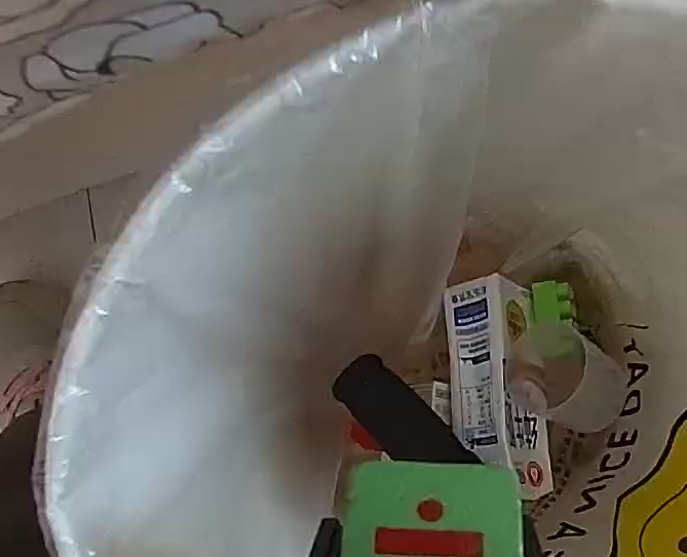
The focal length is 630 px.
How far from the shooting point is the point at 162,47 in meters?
0.125

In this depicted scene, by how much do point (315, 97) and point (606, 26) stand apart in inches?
2.78

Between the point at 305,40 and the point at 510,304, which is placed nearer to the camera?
the point at 305,40

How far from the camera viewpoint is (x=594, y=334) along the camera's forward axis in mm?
312

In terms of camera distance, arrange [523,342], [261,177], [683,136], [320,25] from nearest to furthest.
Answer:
[320,25]
[261,177]
[683,136]
[523,342]

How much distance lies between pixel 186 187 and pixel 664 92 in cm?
12.9

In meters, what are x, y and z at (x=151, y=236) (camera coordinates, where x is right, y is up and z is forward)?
(-0.041, 0.010, 0.130)

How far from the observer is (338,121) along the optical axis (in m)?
0.146

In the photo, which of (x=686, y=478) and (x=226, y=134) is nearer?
(x=226, y=134)

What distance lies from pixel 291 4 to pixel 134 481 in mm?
121

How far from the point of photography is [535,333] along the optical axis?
1.098 feet

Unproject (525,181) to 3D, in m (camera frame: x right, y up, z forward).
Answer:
(0.070, 0.040, 0.240)

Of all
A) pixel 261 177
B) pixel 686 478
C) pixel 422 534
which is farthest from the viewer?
pixel 686 478

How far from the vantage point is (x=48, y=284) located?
402mm

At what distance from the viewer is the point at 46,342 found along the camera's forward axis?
375mm

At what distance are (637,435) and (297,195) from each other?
0.205 meters

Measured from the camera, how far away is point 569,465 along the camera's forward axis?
0.301m

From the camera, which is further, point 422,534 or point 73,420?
point 73,420

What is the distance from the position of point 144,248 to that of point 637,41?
12.5 cm

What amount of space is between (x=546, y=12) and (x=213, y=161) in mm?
80

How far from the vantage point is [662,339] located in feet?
0.837

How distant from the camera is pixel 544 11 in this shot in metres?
0.129

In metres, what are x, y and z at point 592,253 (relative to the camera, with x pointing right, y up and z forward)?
(0.117, 0.014, 0.284)
